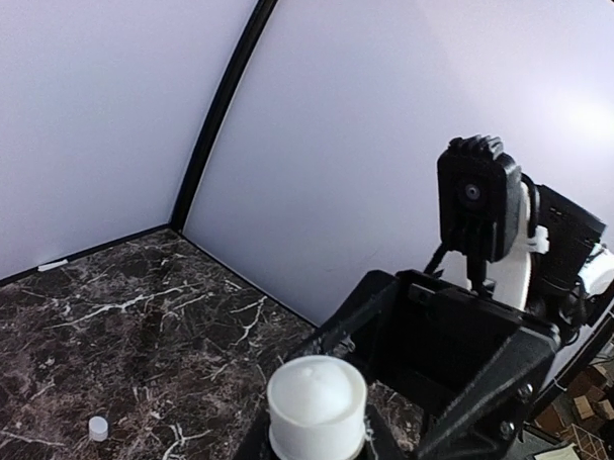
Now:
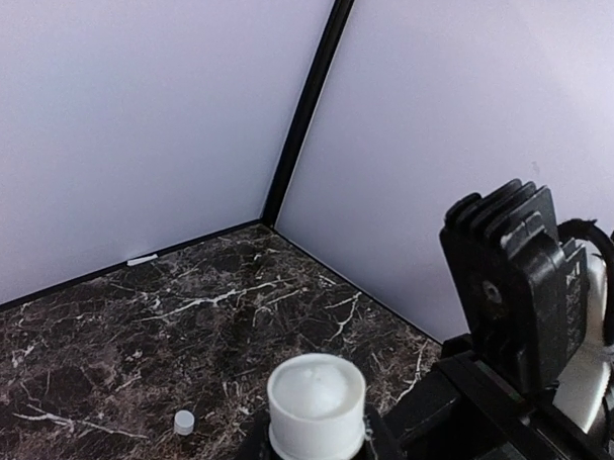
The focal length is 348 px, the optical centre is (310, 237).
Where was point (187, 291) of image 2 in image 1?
[96, 297]
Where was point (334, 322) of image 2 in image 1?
[239, 326]
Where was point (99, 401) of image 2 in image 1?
[16, 410]
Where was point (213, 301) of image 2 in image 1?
[122, 307]
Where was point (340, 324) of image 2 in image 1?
[245, 327]
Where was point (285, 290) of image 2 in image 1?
[192, 295]
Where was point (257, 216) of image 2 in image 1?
[165, 221]
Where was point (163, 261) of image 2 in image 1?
[73, 266]
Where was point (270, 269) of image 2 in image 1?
[177, 274]
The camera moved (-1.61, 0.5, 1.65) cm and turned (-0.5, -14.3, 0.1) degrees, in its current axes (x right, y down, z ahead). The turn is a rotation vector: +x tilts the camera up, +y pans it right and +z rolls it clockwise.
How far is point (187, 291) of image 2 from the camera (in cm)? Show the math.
Same point in image 1: (96, 297)
Lens distortion: too large to triangulate
Depth by eye ≈ 55.6 cm
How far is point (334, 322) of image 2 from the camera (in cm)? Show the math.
Same point in image 1: (239, 326)
Lens distortion: small
With the camera's turn undone = (239, 326) rotated by (0.5, 14.3, -0.1) degrees = (327, 321)
Disparity in x = 327 - 334 = -7 px, too small to triangulate
Depth by eye ≈ 62.1 cm
